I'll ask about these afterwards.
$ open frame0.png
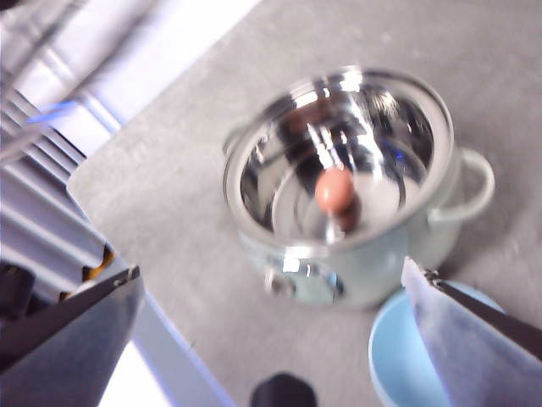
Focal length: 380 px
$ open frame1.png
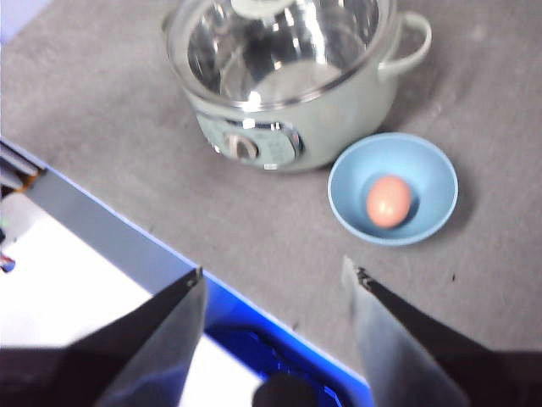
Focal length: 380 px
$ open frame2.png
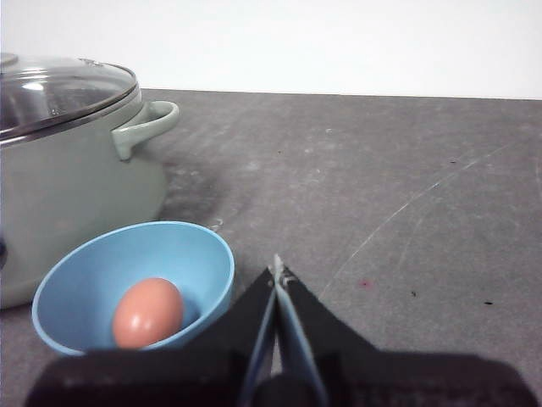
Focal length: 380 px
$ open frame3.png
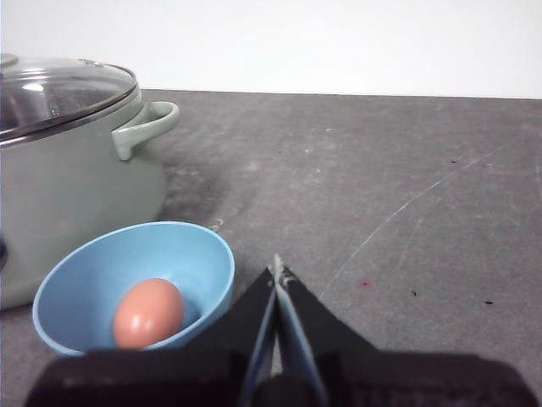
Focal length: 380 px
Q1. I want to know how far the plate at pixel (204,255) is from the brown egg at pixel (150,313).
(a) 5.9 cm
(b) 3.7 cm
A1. (a) 5.9 cm

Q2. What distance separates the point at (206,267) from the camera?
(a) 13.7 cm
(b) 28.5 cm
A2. (b) 28.5 cm

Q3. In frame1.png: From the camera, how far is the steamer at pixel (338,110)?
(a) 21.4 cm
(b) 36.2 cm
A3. (b) 36.2 cm

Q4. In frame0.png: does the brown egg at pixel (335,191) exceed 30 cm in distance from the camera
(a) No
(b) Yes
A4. (b) Yes

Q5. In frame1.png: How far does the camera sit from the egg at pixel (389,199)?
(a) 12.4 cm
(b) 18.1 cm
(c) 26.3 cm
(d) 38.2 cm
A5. (d) 38.2 cm

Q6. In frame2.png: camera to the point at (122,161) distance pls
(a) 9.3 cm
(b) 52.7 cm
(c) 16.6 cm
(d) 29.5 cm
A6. (d) 29.5 cm

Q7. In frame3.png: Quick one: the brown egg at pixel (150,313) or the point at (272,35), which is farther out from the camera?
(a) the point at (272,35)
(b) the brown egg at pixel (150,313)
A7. (a) the point at (272,35)

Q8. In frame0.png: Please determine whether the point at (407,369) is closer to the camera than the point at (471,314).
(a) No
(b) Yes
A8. (a) No

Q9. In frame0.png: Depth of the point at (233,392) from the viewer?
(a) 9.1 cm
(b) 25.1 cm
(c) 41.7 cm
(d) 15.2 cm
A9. (c) 41.7 cm

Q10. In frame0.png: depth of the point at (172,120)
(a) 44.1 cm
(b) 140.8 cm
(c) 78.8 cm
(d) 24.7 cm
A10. (c) 78.8 cm

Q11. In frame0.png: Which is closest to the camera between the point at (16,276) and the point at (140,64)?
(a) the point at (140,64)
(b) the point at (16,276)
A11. (b) the point at (16,276)

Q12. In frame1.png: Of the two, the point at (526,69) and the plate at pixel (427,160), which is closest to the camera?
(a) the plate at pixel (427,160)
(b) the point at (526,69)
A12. (a) the plate at pixel (427,160)

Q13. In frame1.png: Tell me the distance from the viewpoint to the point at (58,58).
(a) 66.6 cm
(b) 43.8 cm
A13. (a) 66.6 cm

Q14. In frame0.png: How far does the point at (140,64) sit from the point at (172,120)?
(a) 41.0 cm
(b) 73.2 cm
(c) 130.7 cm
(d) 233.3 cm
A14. (b) 73.2 cm

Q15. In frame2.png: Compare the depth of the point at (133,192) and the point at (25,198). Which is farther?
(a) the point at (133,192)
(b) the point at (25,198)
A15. (a) the point at (133,192)

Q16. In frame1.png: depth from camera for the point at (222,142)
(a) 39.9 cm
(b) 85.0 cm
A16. (a) 39.9 cm

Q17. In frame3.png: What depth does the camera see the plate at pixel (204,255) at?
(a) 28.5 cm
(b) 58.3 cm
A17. (a) 28.5 cm

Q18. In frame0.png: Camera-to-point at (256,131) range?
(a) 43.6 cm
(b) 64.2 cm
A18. (a) 43.6 cm

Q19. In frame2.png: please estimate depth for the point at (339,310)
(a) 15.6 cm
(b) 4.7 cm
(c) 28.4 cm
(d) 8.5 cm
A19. (c) 28.4 cm

